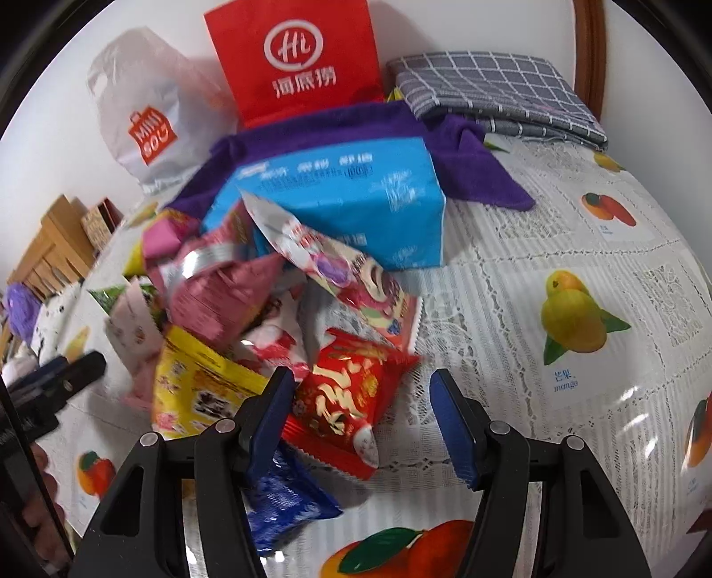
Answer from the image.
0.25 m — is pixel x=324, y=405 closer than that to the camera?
yes
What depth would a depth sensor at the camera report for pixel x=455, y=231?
0.192 m
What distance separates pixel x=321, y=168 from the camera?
0.157 m
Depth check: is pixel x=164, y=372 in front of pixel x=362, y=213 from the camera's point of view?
yes
